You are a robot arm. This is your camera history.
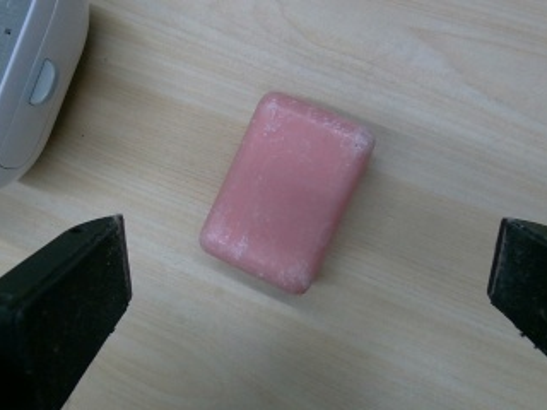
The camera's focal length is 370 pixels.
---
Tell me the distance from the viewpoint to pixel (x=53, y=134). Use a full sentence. Relative to the camera, pixel (x=53, y=134) sits at a depth of 20 cm.
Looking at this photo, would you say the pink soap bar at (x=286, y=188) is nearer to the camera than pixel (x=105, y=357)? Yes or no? Yes
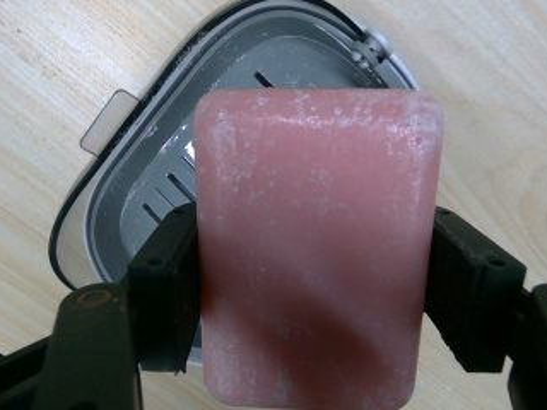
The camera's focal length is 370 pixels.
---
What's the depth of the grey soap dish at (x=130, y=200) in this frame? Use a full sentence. The grey soap dish at (x=130, y=200) is at a depth of 14 cm.
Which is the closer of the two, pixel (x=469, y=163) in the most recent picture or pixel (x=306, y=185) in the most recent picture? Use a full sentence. Out of pixel (x=469, y=163) in the most recent picture and pixel (x=306, y=185) in the most recent picture, closest to the camera is pixel (x=306, y=185) in the most recent picture.
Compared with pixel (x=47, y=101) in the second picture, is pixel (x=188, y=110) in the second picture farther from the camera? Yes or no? No
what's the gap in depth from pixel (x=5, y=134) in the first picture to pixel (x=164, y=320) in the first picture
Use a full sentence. The depth of pixel (x=164, y=320) in the first picture exceeds that of pixel (x=5, y=134) in the first picture by 4 cm.
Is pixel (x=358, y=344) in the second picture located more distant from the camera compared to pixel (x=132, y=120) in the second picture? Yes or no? No
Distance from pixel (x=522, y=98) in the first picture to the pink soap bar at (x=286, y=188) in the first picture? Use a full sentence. In the real scene, the pink soap bar at (x=286, y=188) in the first picture and pixel (x=522, y=98) in the first picture are separated by 12 cm, point to point.
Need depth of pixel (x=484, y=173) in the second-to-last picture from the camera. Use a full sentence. From where the picture was taken, pixel (x=484, y=173) in the second-to-last picture is about 17 cm away.
